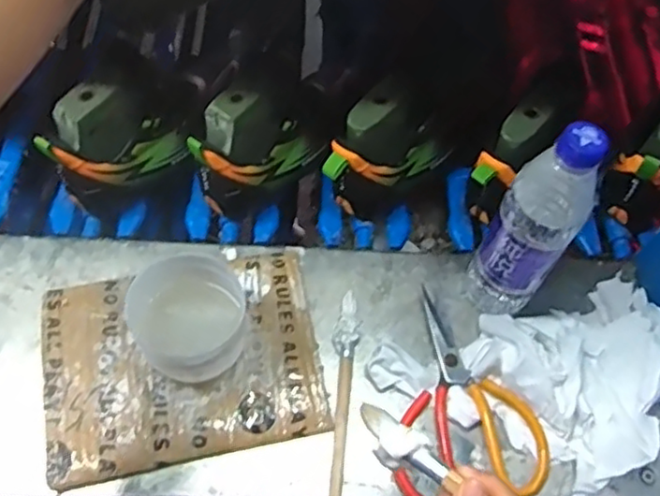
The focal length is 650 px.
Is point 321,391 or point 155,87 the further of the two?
point 155,87

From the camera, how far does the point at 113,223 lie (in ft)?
2.257

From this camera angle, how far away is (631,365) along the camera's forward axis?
1.914 feet

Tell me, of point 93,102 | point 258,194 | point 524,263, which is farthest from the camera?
point 258,194

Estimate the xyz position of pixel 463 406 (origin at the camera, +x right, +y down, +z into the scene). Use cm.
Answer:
(11.9, 14.1, 57.3)

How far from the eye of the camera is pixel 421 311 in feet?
2.019

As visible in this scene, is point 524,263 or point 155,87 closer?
point 524,263

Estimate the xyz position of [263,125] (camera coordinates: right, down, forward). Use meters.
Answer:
(-0.064, -0.118, 0.631)

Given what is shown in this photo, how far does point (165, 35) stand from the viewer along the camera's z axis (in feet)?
2.732

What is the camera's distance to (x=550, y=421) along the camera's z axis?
567mm

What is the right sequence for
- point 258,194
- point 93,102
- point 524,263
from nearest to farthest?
1. point 524,263
2. point 93,102
3. point 258,194

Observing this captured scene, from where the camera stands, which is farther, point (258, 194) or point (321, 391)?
point (258, 194)

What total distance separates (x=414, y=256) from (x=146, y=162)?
0.289 m

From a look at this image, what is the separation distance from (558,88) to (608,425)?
31.4 cm

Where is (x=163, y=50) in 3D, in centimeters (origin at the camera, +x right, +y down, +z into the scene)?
(-21.1, -25.0, 83.0)

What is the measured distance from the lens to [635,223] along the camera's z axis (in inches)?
29.25

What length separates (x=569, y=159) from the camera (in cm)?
44.7

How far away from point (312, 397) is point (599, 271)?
329 millimetres

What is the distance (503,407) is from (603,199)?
0.950 ft

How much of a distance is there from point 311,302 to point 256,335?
0.064 metres

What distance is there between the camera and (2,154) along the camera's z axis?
0.726 metres

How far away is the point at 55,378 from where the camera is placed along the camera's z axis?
55.7 centimetres

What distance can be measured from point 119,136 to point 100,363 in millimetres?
216
